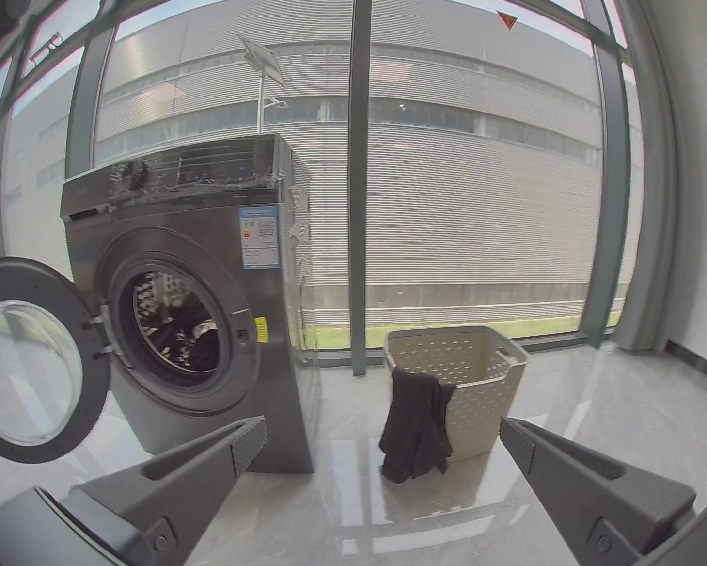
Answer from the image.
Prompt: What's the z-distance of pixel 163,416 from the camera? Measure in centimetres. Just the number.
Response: 54.4

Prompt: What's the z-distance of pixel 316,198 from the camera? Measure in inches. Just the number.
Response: 40.3

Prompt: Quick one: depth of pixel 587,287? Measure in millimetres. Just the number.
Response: 1188

